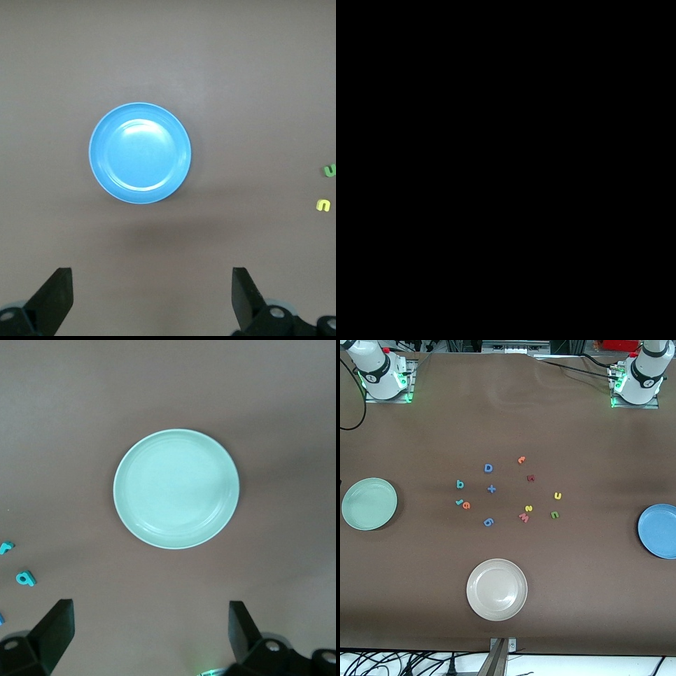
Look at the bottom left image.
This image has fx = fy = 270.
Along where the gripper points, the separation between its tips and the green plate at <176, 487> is 291 mm.
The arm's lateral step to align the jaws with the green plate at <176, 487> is 22 mm to the right.
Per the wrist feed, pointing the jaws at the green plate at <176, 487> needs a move up.
